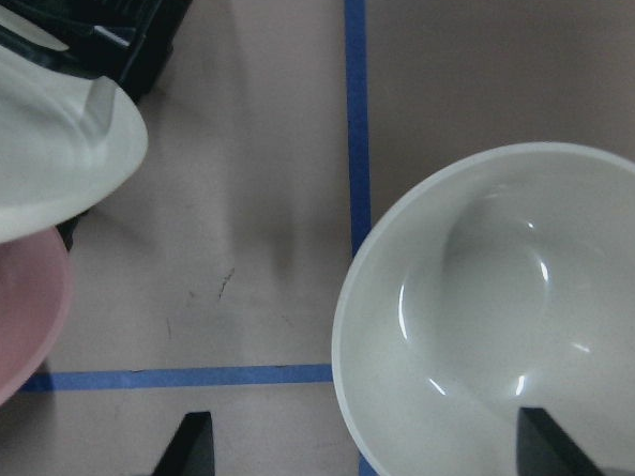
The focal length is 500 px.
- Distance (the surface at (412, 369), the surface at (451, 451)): 1.6 in
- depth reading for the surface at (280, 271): 9.9 in
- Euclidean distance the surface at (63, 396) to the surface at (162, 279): 3.3 in
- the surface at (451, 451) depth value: 8.9 in
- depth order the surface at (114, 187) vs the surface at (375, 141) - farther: the surface at (375, 141)
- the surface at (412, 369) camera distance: 9.7 in
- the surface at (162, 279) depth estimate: 9.9 in
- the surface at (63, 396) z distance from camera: 10.2 in
